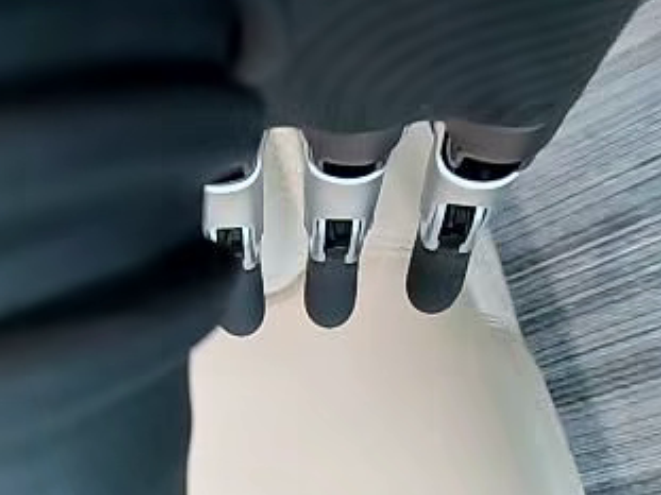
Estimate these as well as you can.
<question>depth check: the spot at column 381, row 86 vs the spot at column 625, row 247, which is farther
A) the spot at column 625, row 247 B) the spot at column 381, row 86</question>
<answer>A</answer>
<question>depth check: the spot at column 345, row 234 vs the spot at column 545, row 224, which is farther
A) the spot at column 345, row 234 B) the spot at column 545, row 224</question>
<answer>B</answer>
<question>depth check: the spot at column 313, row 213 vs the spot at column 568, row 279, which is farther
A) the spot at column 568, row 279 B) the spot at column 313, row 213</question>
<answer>A</answer>
